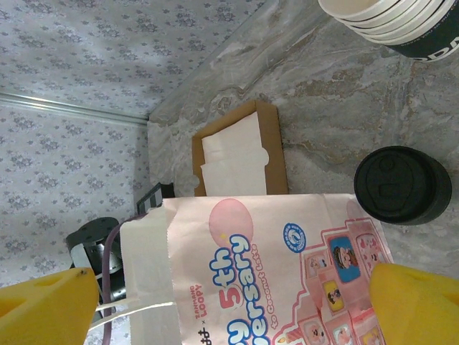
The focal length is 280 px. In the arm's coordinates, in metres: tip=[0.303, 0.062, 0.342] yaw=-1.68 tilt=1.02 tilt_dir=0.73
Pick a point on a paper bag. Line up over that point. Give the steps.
Paper bag: pixel (244, 237)
Spot straight below the gripper: right of the picture
Gap right in the picture ~ -0.101 m
Gap up in the picture ~ 0.005 m
Picture right, in the arm's axes = (cos(yaw), sin(yaw)) = (cos(-1.68), sin(-1.68)) = (-0.109, -0.994)
Picture up, in the arm's axes = (-sin(yaw), cos(yaw)) = (0.994, -0.109)
Move = gap right * picture right + gap up * picture up = -0.101 * (-0.109, -0.994) + 0.005 * (0.994, -0.109) = (0.016, 0.100) m
Target = tip + move = (0.303, 0.062) + (0.016, 0.100) = (0.319, 0.162) m
Distance to move = sqrt(0.016**2 + 0.100**2) = 0.101 m
Already lined up (within 0.02 m)? 0.101 >= 0.02, so no
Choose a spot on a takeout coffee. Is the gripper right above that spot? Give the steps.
Takeout coffee: pixel (401, 185)
Spot straight below the gripper: right of the picture
Gap right in the picture ~ -0.039 m
Gap up in the picture ~ 0.052 m
Picture right, in the arm's axes = (cos(yaw), sin(yaw)) = (cos(-1.68), sin(-1.68)) = (-0.109, -0.994)
Picture up, in the arm's axes = (-sin(yaw), cos(yaw)) = (0.994, -0.109)
Move = gap right * picture right + gap up * picture up = -0.039 * (-0.109, -0.994) + 0.052 * (0.994, -0.109) = (0.056, 0.033) m
Target = tip + move = (0.303, 0.062) + (0.056, 0.033) = (0.359, 0.095) m
Distance to move = sqrt(0.056**2 + 0.033**2) = 0.065 m
Lined up (within 0.02 m)? 0.065 >= 0.02, so no
